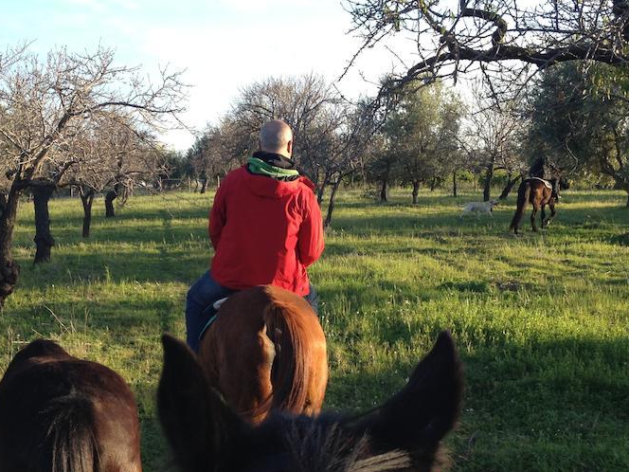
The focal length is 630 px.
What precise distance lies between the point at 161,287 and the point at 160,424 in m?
11.9

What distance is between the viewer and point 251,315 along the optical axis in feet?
12.1

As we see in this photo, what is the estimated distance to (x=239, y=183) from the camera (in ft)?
14.8

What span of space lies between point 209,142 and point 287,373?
48.5m

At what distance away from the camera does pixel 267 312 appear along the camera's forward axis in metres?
3.65

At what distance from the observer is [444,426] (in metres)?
1.53

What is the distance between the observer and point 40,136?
35.7ft

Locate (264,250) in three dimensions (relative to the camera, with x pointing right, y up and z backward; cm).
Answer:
(-35, -11, -448)

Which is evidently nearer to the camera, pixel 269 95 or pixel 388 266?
pixel 388 266

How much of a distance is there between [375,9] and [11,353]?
6507 millimetres

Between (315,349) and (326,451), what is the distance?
7.86ft

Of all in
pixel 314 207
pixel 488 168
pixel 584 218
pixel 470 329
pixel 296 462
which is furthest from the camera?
pixel 488 168

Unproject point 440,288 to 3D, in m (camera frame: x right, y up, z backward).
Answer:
(2.40, -1.02, -12.26)

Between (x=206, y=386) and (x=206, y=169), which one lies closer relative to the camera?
(x=206, y=386)

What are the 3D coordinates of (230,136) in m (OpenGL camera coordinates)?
(-5.53, 6.45, -41.84)

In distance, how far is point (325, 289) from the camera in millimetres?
12070

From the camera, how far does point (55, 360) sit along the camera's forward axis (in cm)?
344

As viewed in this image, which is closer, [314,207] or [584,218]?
[314,207]

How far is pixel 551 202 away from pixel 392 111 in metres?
20.5

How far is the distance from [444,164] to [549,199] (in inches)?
769

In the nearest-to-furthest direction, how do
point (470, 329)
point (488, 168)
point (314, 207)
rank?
point (314, 207) → point (470, 329) → point (488, 168)

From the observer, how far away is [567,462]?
5.28 metres

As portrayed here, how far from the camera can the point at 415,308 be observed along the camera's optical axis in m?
10.3
